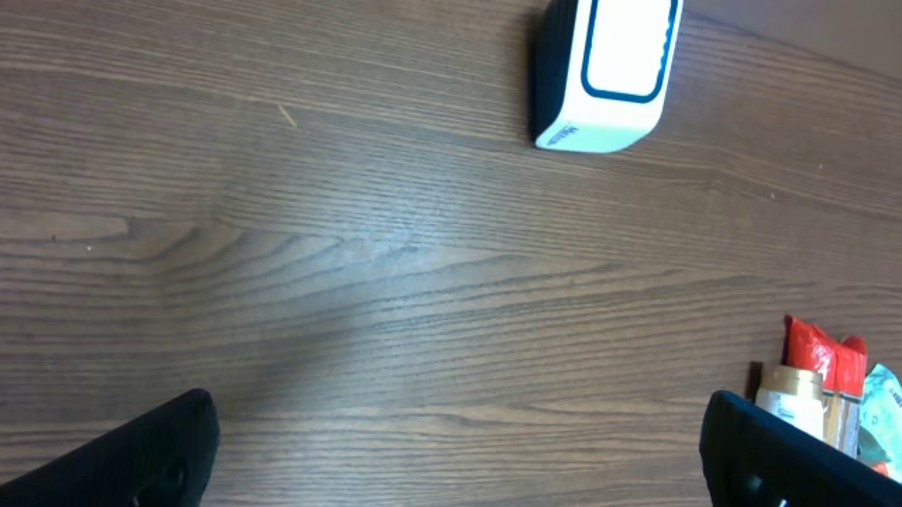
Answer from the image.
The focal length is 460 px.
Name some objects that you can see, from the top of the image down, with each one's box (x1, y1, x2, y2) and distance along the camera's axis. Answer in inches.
- white rectangular box: [534, 0, 682, 154]; 12.8 in
- red plastic packet: [786, 317, 837, 392]; 18.0 in
- small bottle: [755, 365, 824, 441]; 16.6 in

